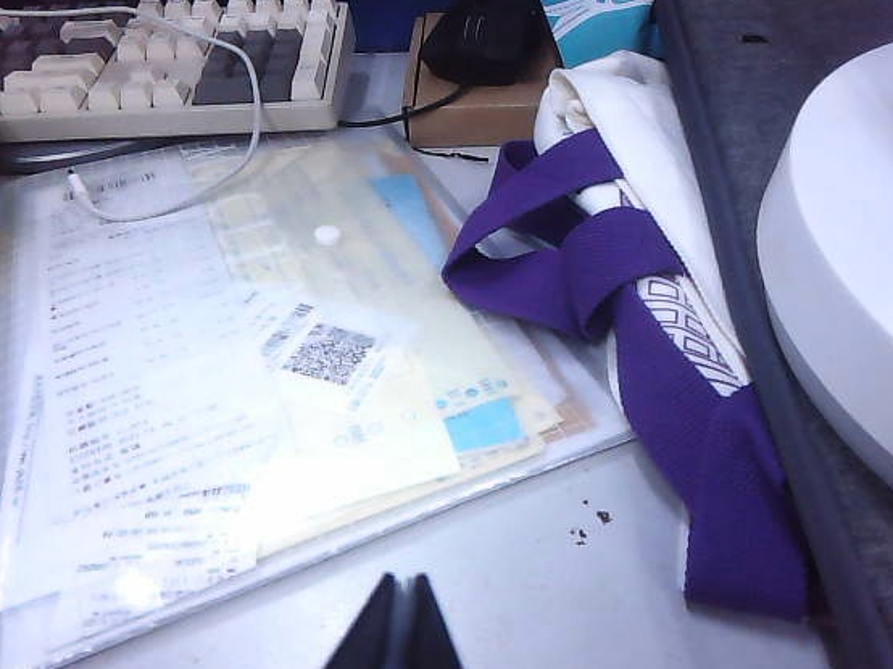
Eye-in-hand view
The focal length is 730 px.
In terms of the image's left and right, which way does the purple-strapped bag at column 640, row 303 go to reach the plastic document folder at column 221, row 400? Left
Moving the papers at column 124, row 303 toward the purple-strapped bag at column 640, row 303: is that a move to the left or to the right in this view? Right
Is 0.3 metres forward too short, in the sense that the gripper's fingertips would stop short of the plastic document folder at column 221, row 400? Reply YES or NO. NO
